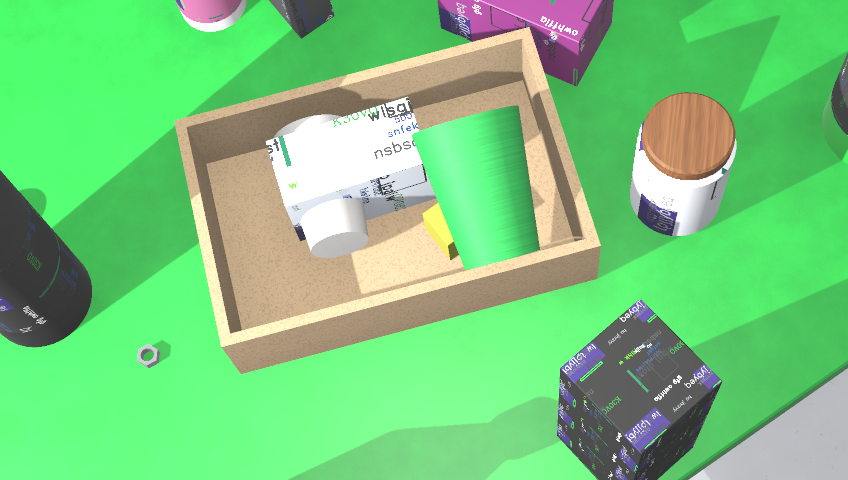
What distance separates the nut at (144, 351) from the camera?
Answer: 1138 mm
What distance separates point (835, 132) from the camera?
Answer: 1137 mm
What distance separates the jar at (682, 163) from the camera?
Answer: 1032 mm
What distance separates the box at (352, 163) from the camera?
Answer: 1103 mm
